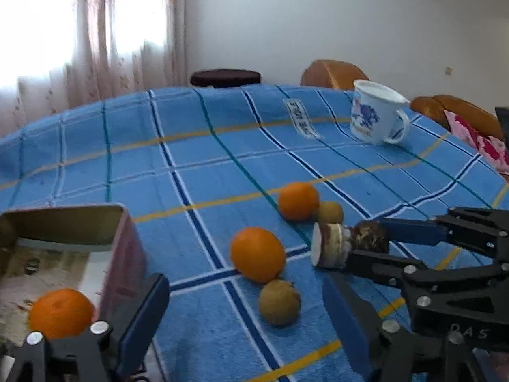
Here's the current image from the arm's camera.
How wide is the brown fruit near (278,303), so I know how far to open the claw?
25 millimetres

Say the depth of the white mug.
334 millimetres

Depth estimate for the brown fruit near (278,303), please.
136 millimetres

